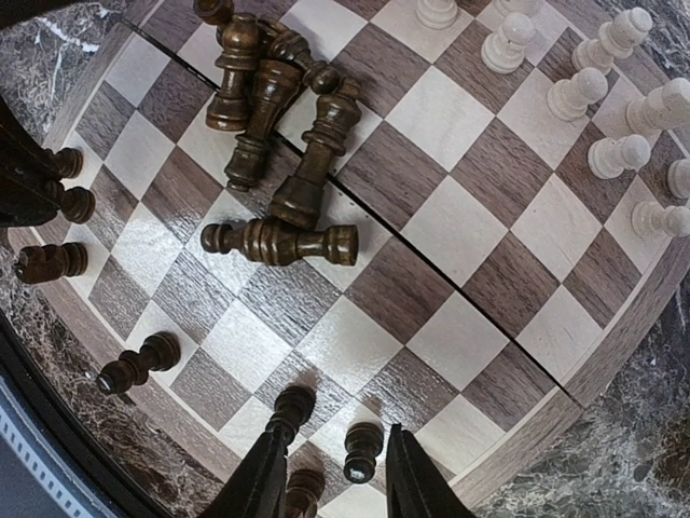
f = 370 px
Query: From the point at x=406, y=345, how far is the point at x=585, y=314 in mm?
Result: 75 mm
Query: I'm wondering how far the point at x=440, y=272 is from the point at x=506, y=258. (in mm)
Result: 26 mm
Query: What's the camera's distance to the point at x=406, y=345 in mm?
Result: 135 mm
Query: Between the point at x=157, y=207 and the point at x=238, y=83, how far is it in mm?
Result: 64 mm
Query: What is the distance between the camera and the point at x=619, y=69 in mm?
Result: 111 mm
